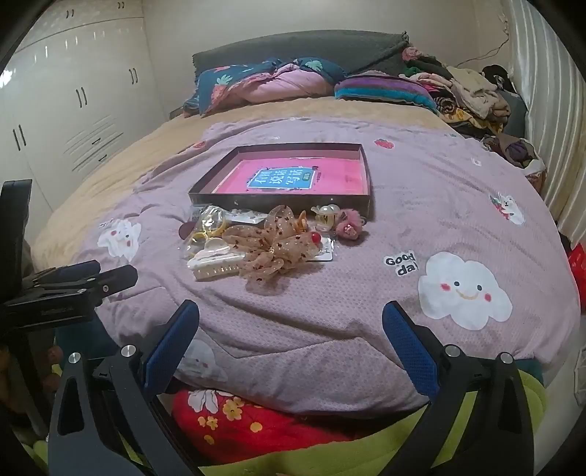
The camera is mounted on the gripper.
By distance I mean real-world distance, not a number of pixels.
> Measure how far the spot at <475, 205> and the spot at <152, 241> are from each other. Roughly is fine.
Roughly 59 cm.
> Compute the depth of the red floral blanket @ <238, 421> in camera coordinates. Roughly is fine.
I'd estimate 23 cm.
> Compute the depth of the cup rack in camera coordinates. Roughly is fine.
No cup rack in view, so I can't say.
